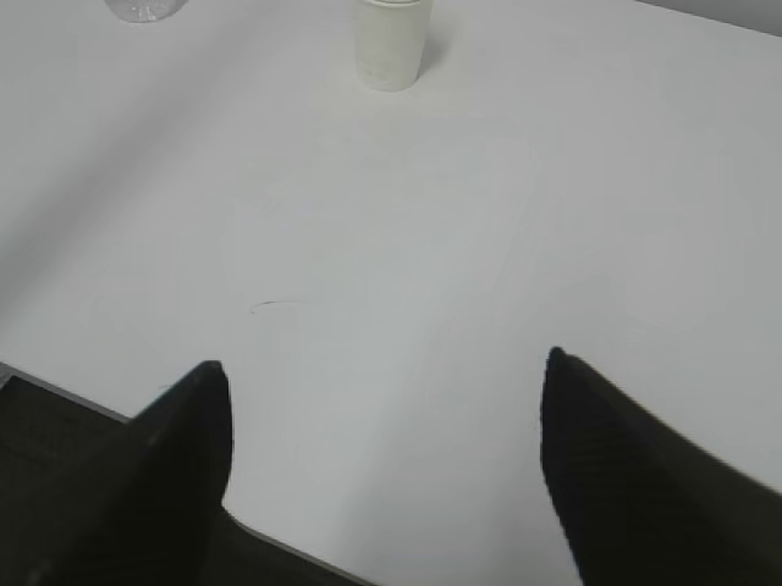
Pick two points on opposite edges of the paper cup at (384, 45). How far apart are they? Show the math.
Physical size ≈ 5.4 cm
Opposite edges: (356, 45), (423, 45)
Apparent size = 423 − 356 = 67 px
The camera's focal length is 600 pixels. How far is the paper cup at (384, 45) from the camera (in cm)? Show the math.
Distance from the camera = focal length × physical size / apparent size = 600 × 5.4 / 67 = 48.4 cm
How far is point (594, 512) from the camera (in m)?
0.096
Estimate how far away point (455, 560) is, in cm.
29.9
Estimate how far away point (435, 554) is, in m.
0.300
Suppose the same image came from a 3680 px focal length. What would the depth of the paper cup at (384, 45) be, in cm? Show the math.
Distance from the camera = focal length × physical size / apparent size = 3680 × 5.4 / 67 = 296.6 cm
